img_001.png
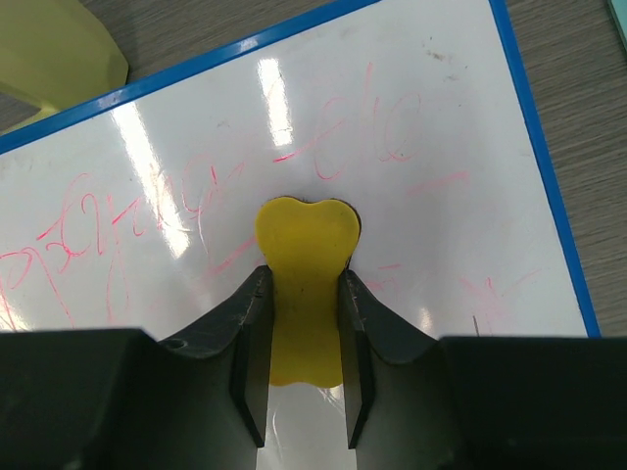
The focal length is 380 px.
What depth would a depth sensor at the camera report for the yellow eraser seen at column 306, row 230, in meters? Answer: Roughly 0.130 m.
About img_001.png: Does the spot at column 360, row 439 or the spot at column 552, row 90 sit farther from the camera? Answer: The spot at column 552, row 90.
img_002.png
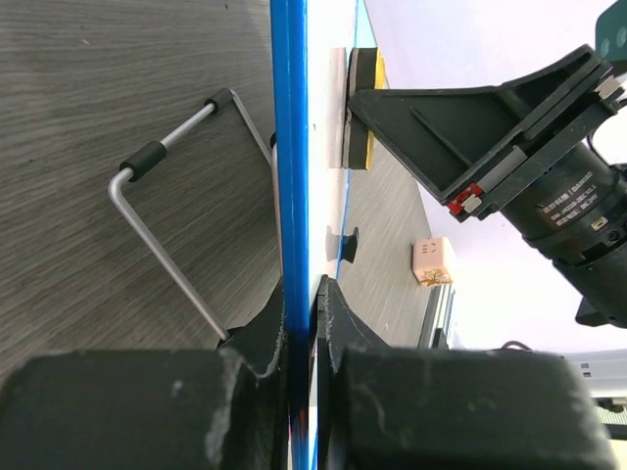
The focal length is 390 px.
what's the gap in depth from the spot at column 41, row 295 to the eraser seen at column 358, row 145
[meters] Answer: Roughly 0.082 m.
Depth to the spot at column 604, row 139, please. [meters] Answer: Roughly 0.624 m.
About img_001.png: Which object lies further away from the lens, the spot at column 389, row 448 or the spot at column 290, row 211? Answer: The spot at column 290, row 211.
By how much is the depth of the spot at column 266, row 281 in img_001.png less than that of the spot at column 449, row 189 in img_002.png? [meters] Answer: 0.077 m.
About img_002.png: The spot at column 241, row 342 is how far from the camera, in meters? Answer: Roughly 0.086 m.
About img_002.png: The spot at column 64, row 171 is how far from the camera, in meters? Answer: Roughly 0.167 m.
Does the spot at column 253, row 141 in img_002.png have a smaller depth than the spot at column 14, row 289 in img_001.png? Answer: No.
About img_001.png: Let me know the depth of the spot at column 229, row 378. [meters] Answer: Roughly 0.064 m.
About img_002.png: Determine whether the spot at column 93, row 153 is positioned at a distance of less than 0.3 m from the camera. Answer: Yes.
